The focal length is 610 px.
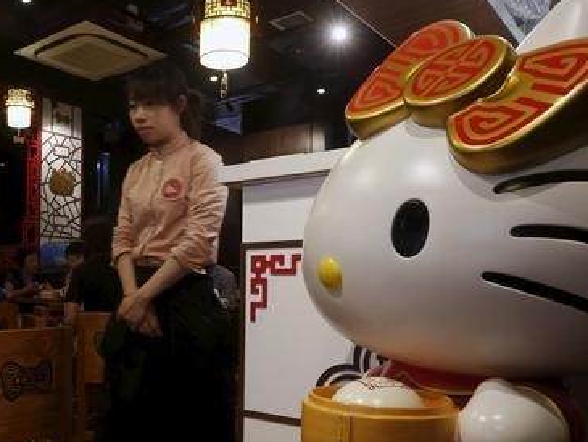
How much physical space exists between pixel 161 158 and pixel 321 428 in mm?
1309

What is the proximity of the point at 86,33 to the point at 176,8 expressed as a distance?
106 cm

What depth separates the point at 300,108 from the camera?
7.94 metres

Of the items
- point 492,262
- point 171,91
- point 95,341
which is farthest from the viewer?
point 95,341

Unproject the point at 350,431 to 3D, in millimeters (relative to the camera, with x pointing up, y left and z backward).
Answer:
(-221, -57, -645)

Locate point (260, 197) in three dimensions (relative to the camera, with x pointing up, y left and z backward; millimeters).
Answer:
(55, 90, -1547)

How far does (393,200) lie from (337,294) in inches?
5.2

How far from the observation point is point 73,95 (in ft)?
21.7

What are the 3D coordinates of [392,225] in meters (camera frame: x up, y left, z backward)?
(-0.01, -0.11, -0.75)

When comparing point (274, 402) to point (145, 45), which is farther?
point (145, 45)

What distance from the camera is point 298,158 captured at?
1.45 meters

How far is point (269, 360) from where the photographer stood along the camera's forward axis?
4.88 ft

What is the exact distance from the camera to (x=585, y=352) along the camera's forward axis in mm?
736

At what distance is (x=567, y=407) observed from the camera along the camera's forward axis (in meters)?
0.74

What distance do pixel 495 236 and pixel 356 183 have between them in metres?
0.18

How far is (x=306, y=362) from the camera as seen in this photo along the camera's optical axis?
4.70 ft

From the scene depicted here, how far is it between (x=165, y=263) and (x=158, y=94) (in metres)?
0.50

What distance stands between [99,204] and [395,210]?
23.4ft

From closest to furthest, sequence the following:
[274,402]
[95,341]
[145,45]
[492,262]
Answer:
[492,262], [274,402], [95,341], [145,45]

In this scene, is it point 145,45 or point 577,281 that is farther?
point 145,45

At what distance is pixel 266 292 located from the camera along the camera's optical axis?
4.97 feet

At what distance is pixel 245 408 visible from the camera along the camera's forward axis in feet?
4.99

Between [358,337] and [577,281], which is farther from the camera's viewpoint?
[358,337]
